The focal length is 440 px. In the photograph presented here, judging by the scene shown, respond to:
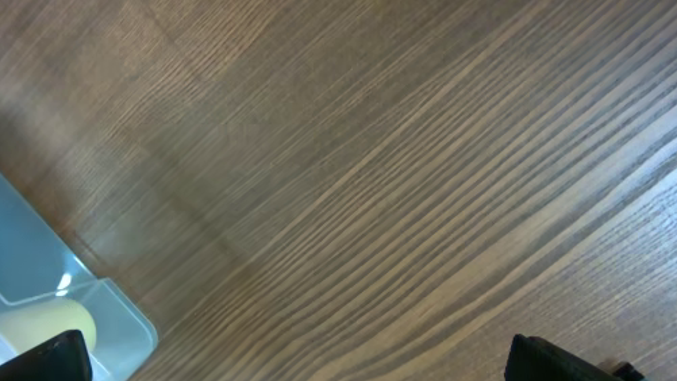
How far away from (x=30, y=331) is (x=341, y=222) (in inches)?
8.54

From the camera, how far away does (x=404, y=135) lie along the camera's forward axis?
1.043 feet

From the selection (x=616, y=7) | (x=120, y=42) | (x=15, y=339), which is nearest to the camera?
(x=15, y=339)

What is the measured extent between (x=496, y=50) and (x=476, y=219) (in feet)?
0.383

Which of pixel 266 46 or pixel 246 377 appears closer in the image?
pixel 266 46

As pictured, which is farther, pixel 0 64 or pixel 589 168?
pixel 0 64

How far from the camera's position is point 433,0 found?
12.08 inches

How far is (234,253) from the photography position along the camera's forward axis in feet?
1.122

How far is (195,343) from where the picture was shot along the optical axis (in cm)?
35.4

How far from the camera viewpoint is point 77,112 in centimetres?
34.9

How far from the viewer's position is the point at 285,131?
0.328m

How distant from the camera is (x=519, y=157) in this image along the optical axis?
310 millimetres

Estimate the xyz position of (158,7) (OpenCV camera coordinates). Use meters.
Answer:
(-0.140, -0.143, 0.332)

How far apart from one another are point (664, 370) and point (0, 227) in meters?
0.505

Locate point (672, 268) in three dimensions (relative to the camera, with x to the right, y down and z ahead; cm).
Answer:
(22.2, 5.2, 30.5)

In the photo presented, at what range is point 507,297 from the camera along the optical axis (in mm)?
320

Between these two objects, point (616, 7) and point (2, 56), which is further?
point (2, 56)

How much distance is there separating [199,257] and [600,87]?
0.313m

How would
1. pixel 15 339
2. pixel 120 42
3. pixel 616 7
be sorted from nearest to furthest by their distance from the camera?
pixel 15 339
pixel 616 7
pixel 120 42

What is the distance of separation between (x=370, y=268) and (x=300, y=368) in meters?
0.100

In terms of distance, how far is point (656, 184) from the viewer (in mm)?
301

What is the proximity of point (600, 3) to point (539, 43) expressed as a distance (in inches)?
1.70

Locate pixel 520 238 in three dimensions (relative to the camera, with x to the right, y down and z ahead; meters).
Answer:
(0.127, 0.034, 0.315)
